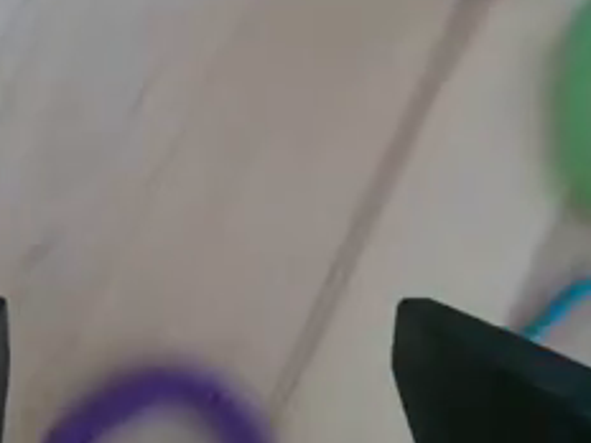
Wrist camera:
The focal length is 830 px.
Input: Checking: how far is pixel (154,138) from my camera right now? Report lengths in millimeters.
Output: 187 millimeters
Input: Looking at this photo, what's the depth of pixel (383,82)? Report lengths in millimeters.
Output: 210 millimeters
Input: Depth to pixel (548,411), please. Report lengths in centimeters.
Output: 8.1 centimeters
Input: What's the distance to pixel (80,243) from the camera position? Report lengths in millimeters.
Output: 178 millimeters
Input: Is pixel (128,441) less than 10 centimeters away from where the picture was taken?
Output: nope
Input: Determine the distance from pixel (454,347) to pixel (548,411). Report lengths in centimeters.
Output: 1.6 centimeters
